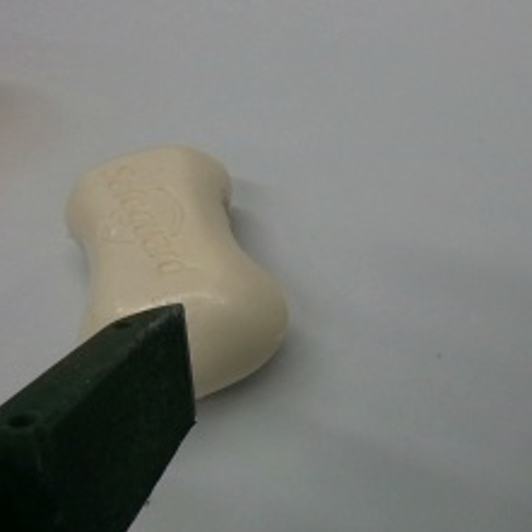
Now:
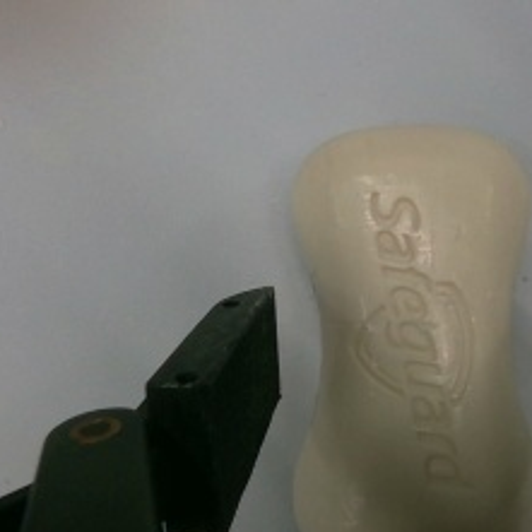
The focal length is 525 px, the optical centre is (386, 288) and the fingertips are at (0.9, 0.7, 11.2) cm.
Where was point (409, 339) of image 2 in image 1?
[135, 219]
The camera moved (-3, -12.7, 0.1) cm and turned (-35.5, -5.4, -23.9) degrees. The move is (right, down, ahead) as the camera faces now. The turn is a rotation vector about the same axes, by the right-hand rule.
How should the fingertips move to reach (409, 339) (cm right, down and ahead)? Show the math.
In image 1: (135, 219)
Lens distortion: small
Without the rotation = (135, 219) rotated by (35.5, 5.4, 23.9) degrees = (253, -322)
Disparity in y = -322 - 339 = -661 px
Pixels from centre = -322 - 288 = -610 px
Depth = (focal length · move down - pixels from centre · move ahead) / disparity = (525 · (-12.7) - (-610) · 0.1) / (-661) = (-6667.5 - (-61)) / (-661) = -6606.5 / (-661) = 10.0 cm
Right of the camera = (x - centre x) · depth / focal length = (409 - 386) · 10.0 / 525 = 0.4 cm
Down from the camera = (y - centre y) · depth / focal length = (339 - 288) · 10.0 / 525 = 1.0 cm
Offset = (right, down, depth) - fingertips = (0.4, 1.0, 10.0) - (0.9, 0.7, 11.2) = (-0.5, 0.3, -1.2) cm
Between the fingers? yes
